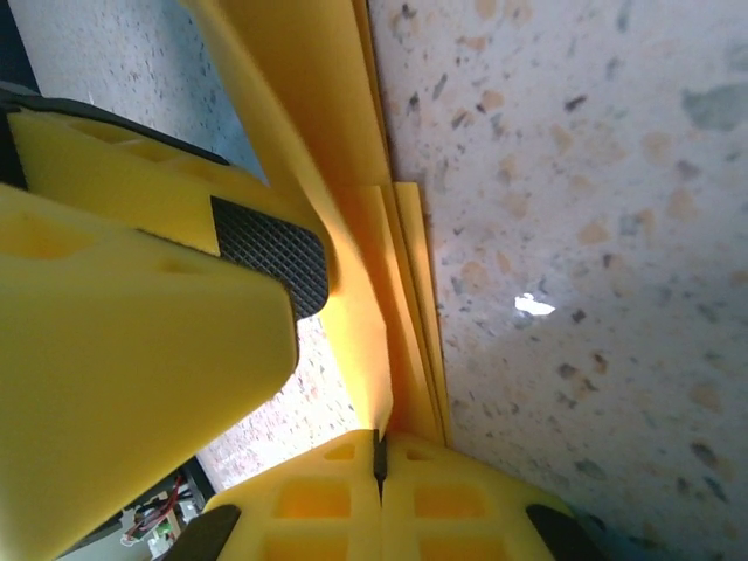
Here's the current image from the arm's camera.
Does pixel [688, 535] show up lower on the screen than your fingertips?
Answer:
Yes.
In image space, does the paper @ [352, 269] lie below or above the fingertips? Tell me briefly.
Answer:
The paper @ [352, 269] appears above the fingertips in the image.
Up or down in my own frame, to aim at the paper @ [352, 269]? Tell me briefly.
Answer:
In the gripper's camera frame, the direction toward the paper @ [352, 269] is up.
